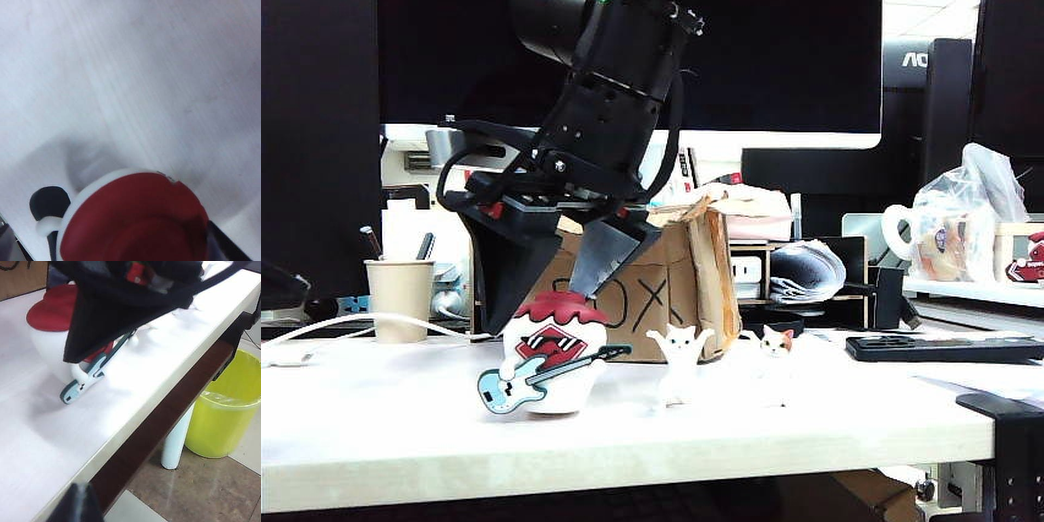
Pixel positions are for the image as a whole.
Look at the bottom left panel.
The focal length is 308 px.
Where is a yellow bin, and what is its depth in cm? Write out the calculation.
Pixel: (225, 403)
Edge pixels: (197, 454), (257, 358)
Size in the image = sqrt((257 - 197)**2 + (454 - 358)**2) = 113 px
Real size ~ 34.2 cm
Depth = focal length * real size / size in the image = 308 * 34.2 / 113 = 93.2 cm
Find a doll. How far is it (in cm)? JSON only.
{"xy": [48, 338], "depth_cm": 21.1}
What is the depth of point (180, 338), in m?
0.30
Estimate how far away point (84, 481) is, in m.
0.20
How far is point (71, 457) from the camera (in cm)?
20.6
